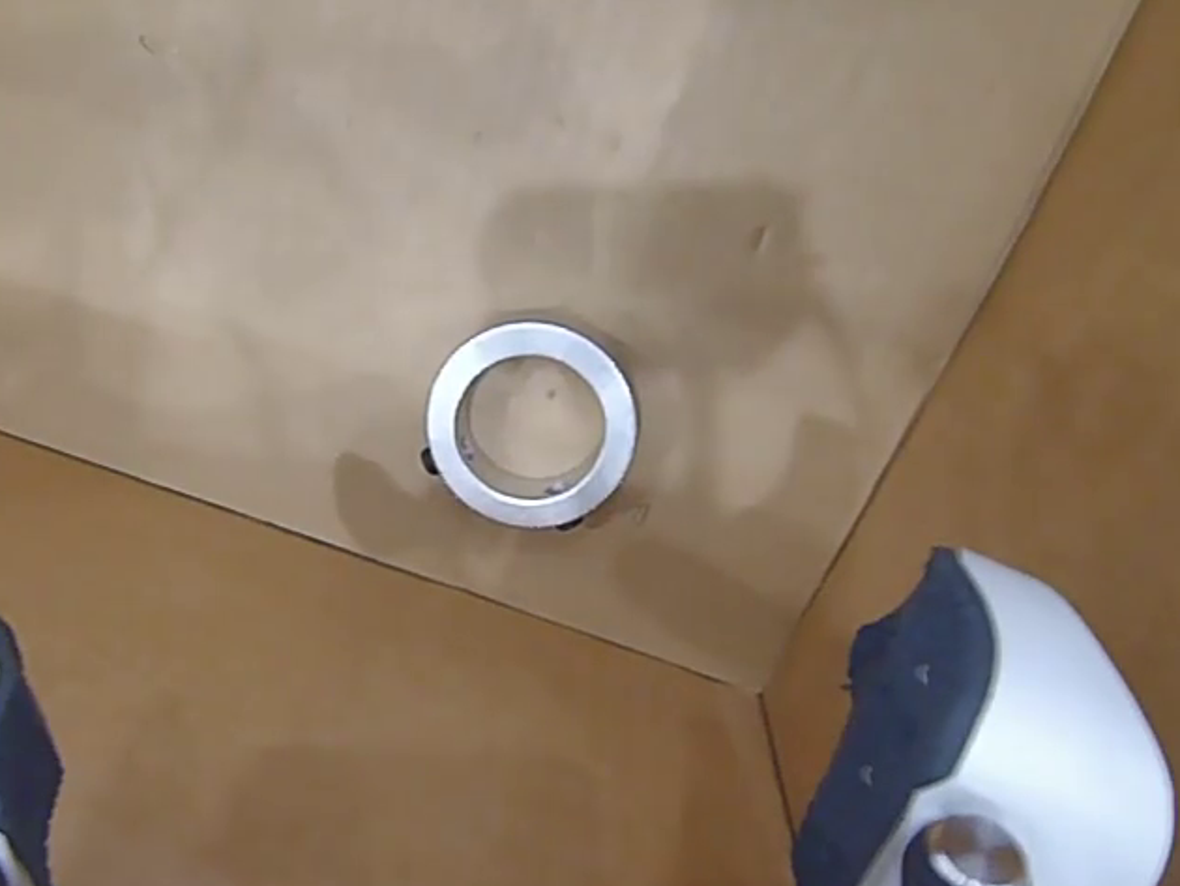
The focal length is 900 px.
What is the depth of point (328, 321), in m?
0.223
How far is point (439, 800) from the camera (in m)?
0.181
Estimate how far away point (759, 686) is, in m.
0.242
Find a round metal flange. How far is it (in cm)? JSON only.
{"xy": [521, 504], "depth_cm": 22.1}
